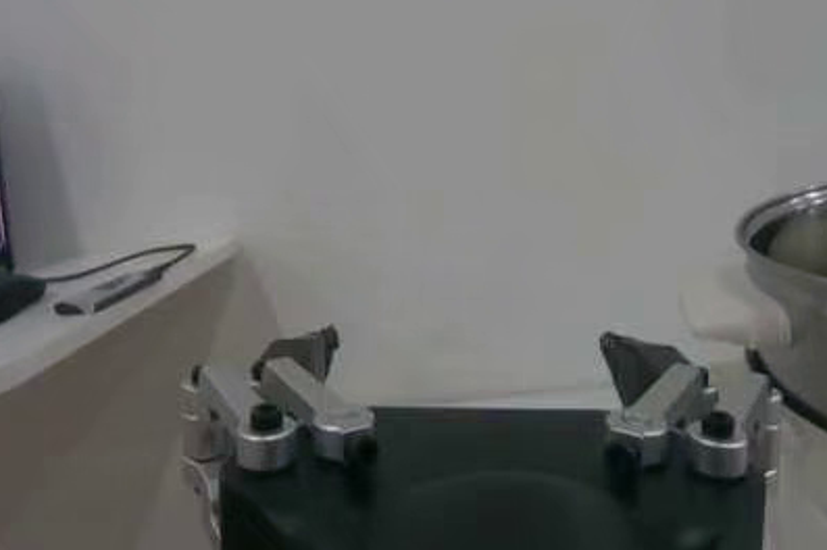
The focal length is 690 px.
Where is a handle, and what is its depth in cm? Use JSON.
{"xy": [732, 315], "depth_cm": 33.5}
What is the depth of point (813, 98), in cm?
64.3
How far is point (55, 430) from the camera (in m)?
0.81
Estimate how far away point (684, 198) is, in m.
0.67
